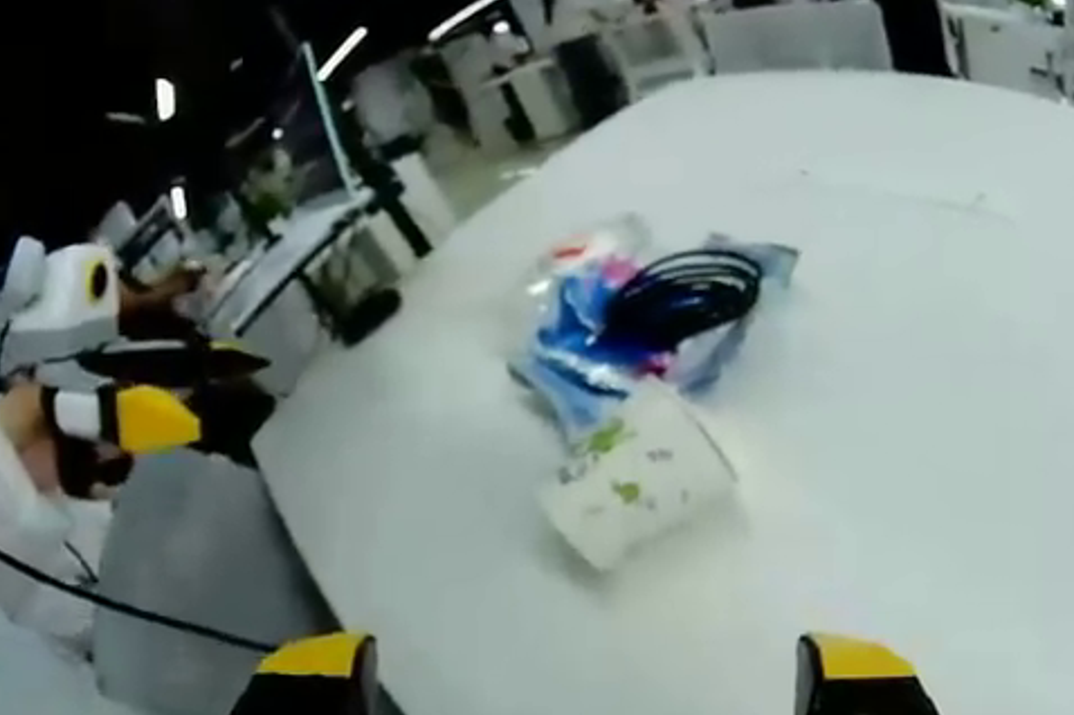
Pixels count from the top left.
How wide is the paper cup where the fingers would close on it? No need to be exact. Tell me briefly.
Around 8 cm, I'd say.
